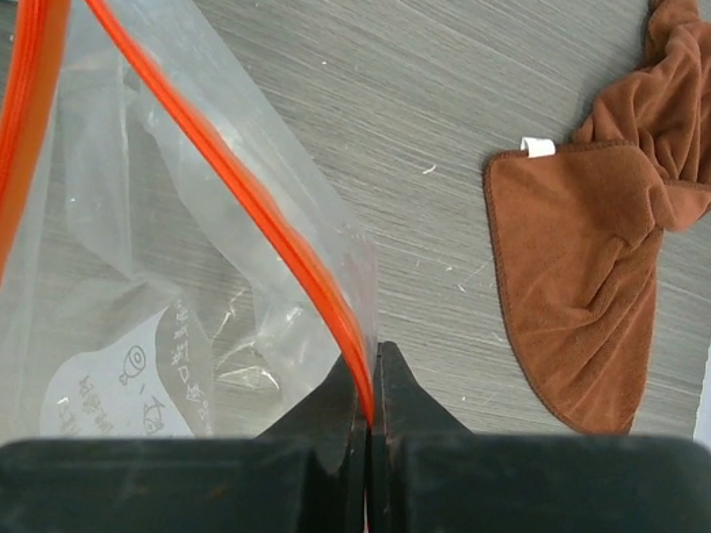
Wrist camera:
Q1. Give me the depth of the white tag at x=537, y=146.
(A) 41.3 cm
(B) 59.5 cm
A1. (A)

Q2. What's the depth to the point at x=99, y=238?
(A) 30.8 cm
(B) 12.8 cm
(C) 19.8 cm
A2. (A)

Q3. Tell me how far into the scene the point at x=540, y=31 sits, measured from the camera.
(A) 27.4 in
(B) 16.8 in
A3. (B)

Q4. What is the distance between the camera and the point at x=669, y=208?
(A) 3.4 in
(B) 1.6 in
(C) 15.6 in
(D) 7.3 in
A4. (C)

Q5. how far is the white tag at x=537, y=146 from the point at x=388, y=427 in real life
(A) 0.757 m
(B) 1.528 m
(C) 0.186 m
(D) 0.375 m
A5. (D)

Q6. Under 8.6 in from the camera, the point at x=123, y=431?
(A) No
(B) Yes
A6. (A)

